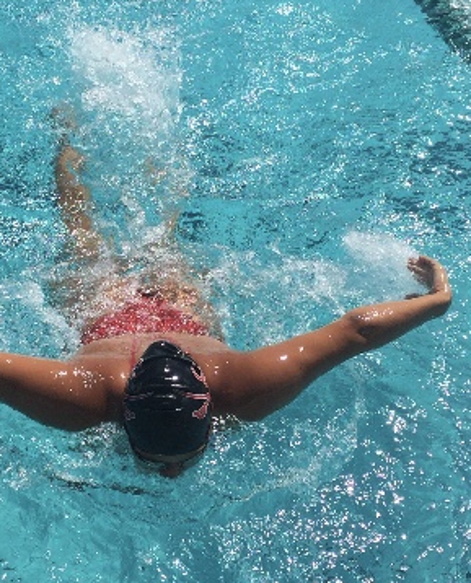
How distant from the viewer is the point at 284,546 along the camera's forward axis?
2.90 meters

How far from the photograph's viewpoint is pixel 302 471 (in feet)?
10.1

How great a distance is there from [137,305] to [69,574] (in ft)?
2.83

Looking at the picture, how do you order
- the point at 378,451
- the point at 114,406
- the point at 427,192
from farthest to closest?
the point at 427,192 → the point at 378,451 → the point at 114,406

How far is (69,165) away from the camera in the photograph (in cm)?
399

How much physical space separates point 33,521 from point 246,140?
1.97m

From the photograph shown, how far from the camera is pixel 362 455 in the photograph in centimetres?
315

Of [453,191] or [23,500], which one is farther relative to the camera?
[453,191]

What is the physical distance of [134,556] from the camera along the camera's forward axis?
2.87 meters

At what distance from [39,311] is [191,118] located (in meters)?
1.31

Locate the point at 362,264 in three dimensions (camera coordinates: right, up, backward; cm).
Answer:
(45, 10, -379)

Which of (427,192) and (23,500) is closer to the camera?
(23,500)

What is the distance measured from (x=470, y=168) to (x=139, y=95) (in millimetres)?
1394

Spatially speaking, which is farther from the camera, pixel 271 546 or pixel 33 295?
pixel 33 295

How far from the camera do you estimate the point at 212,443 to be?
307cm

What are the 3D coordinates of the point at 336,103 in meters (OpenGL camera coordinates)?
(0.42, 0.80, -4.51)

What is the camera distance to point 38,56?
4.61m

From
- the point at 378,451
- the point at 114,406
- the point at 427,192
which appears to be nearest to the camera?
the point at 114,406

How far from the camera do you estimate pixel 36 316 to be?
3.44 m

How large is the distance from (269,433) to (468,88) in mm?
2120

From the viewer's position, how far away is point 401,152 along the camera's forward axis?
4274 mm

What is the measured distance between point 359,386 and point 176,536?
2.58 ft

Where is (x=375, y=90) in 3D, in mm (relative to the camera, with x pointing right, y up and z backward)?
(597, 866, -4578)
